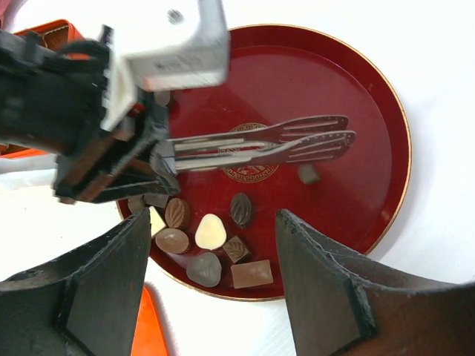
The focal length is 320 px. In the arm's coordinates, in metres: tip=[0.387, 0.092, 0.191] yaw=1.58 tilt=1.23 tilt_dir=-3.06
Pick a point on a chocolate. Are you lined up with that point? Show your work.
Chocolate: pixel (250, 274)
Where the gripper would land if lowered vertically: (250, 254)
Error right in the image ~ 0.000 m
Error up in the image ~ -0.018 m
Image right, in the arm's axes = (cos(yaw), sin(yaw)) = (cos(1.58), sin(1.58)) = (-0.009, 1.000)
Image up, in the arm's axes = (-sin(yaw), cos(yaw)) = (-1.000, -0.009)
Move = error right * image right + error up * image up = 0.000 * (-0.009, 1.000) + (-0.018) * (-1.000, -0.009) = (0.018, 0.000) m
New position = tip + move = (0.387, 0.092) + (0.018, 0.000) = (0.405, 0.092) m
Length of the move = sqrt(0.018**2 + 0.000**2) = 0.018 m
Lined up (within 0.02 m)? 0.018 < 0.02, so yes
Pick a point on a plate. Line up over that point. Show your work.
Plate: pixel (300, 76)
Where the gripper would land if lowered vertically: (250, 254)
Error right in the image ~ 0.064 m
Error up in the image ~ 0.197 m
Image right, in the arm's axes = (cos(yaw), sin(yaw)) = (cos(1.58), sin(1.58)) = (-0.009, 1.000)
Image up, in the arm's axes = (-sin(yaw), cos(yaw)) = (-1.000, -0.009)
Move = error right * image right + error up * image up = 0.064 * (-0.009, 1.000) + 0.197 * (-1.000, -0.009) = (-0.198, 0.062) m
New position = tip + move = (0.387, 0.092) + (-0.198, 0.062) = (0.189, 0.154) m
Length of the move = sqrt((-0.198)**2 + 0.062**2) = 0.207 m
Already lined up (within 0.02 m)? 0.207 >= 0.02, so no
